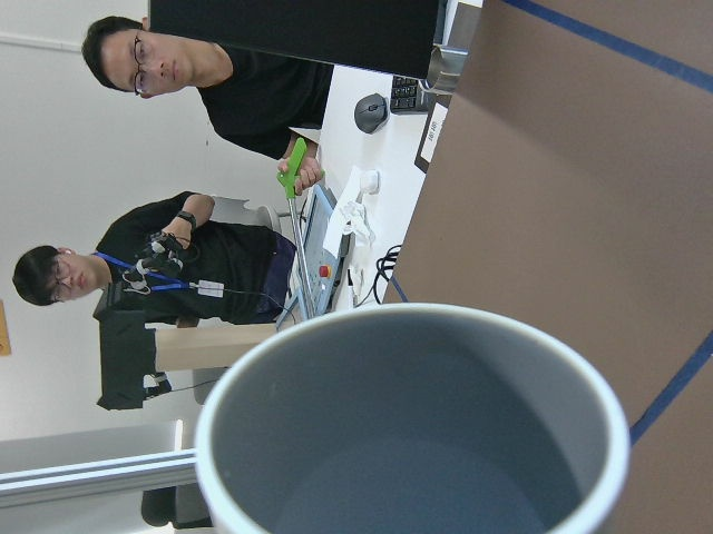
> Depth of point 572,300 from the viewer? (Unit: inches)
18.2
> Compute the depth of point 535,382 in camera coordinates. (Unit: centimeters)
13.3
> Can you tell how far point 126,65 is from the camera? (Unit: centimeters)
125.4
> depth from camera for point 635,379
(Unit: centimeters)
40.4
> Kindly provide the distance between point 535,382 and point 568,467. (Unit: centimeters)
2.2
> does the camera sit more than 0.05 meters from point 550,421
Yes
